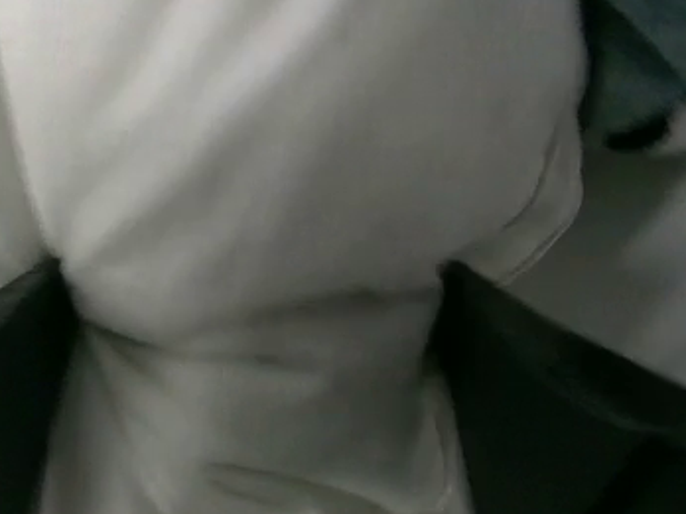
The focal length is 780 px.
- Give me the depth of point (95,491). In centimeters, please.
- Depth: 12.9 cm.
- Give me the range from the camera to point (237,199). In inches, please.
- 4.5 in, roughly.
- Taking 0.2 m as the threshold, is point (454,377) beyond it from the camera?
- no
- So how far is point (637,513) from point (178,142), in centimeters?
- The distance is about 7.4 cm.
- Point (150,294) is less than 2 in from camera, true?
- no
